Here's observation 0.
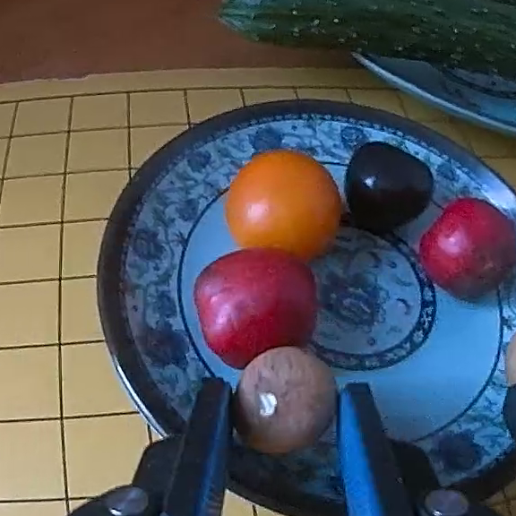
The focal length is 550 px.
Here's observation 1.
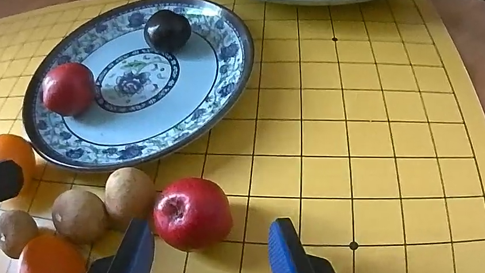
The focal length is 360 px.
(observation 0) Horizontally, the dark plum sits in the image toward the right.
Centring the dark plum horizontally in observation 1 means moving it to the right.
